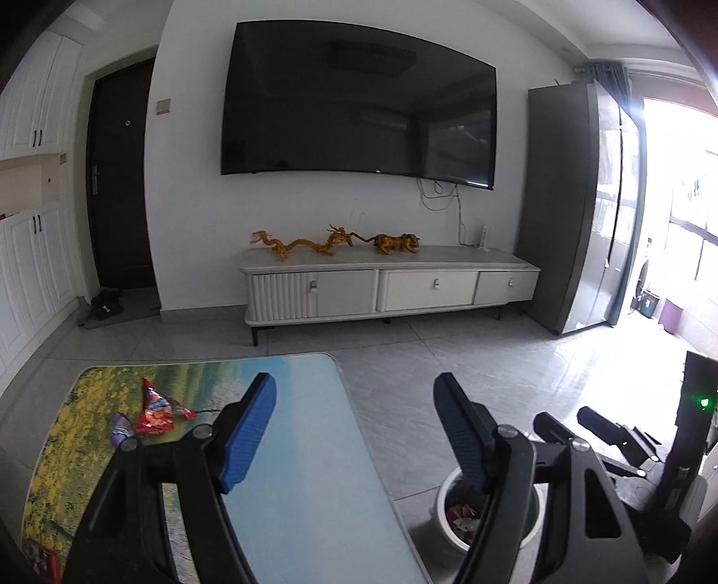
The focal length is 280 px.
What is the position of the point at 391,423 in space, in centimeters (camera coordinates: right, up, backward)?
(13.0, -43.5, -92.4)

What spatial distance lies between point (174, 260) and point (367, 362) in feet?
3.878

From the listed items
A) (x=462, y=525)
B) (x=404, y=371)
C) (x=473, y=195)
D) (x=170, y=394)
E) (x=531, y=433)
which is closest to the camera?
(x=170, y=394)

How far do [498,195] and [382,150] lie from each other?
926 millimetres

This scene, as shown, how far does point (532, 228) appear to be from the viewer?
1631 mm

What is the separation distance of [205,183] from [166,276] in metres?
0.578

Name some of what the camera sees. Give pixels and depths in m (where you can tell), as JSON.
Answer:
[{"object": "red snack wrapper", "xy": [157, 411], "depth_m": 0.302}, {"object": "small purple wrapper", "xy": [120, 427]}, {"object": "long white cabinet", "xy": [386, 288], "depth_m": 1.351}, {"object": "table", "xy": [314, 472], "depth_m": 0.296}, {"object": "dark door", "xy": [119, 180]}, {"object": "tall grey refrigerator", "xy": [579, 202], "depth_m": 1.193}]

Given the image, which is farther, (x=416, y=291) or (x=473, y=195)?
(x=473, y=195)

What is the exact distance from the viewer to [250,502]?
0.244 meters

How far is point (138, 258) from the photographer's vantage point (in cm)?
172.7

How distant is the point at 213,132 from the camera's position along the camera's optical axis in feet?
3.477

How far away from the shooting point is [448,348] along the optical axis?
1.382m

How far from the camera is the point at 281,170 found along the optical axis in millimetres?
1184

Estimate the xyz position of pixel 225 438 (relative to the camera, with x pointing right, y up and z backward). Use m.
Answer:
(-0.041, -0.043, -0.073)

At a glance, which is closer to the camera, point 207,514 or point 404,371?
point 207,514

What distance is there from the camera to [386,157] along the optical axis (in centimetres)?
128.5

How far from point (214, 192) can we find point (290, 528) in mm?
1415

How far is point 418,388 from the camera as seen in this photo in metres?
1.096
